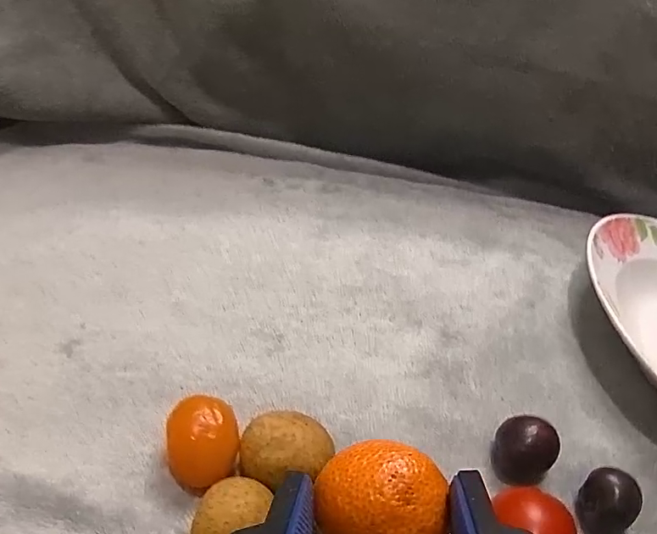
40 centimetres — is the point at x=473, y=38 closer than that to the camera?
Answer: Yep
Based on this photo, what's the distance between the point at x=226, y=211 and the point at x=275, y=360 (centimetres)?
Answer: 10.0 centimetres
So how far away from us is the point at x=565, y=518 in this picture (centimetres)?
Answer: 12.6 centimetres
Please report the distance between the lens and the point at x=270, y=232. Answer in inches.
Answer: 9.9 inches
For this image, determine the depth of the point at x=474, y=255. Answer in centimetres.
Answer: 26.5 centimetres
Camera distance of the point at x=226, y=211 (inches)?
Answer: 10.3 inches
